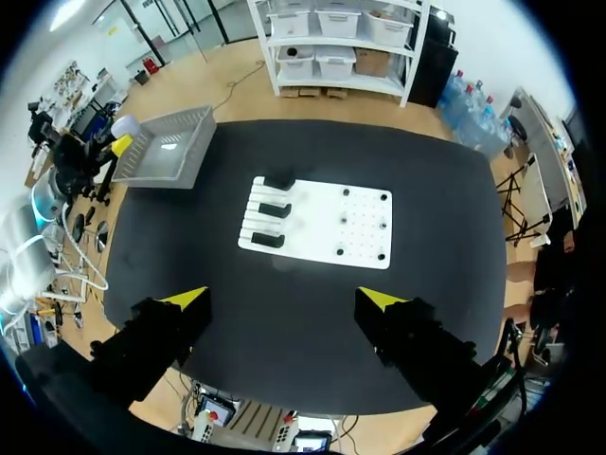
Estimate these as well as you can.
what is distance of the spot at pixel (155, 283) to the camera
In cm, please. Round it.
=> 40 centimetres
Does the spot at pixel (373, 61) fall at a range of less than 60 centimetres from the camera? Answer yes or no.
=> no
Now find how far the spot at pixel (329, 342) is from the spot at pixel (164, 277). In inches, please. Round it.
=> 15 inches
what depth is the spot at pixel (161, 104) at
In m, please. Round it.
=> 1.96 metres
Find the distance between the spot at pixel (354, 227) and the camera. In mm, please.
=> 368 millimetres
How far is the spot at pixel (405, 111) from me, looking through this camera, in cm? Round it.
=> 135 centimetres
